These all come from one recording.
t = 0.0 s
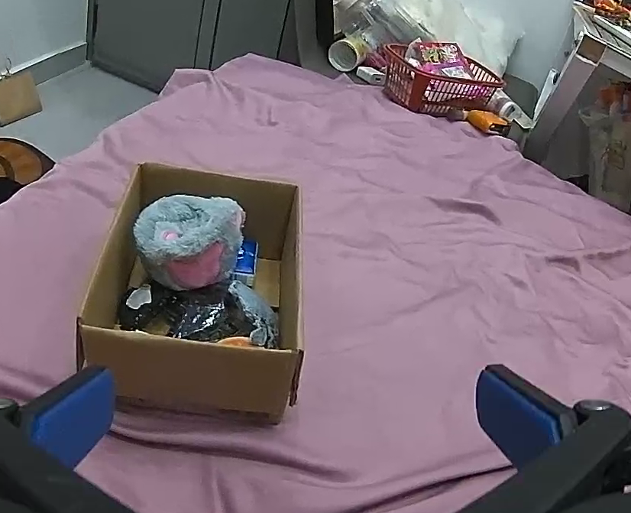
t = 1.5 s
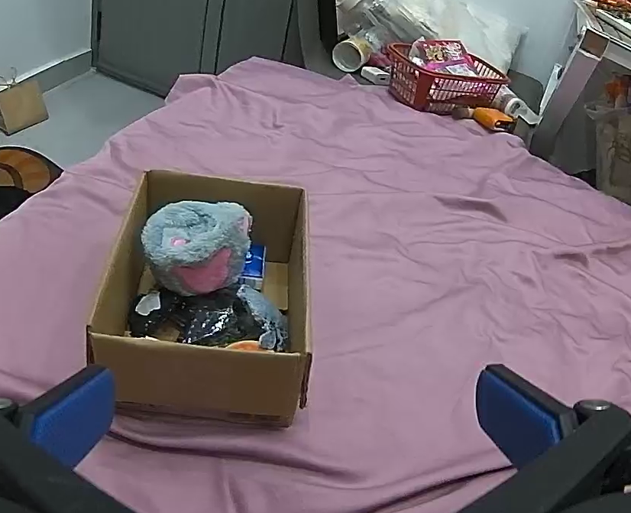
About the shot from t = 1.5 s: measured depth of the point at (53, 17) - 150.7 cm.
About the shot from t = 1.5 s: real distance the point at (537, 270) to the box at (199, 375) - 40.7 cm.
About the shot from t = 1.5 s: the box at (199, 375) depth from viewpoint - 38.6 cm.
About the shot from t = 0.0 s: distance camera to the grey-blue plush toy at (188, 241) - 44.4 cm.
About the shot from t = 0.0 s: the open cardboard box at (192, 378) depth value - 38.8 cm.
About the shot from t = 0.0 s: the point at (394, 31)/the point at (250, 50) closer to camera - The point at (394, 31).
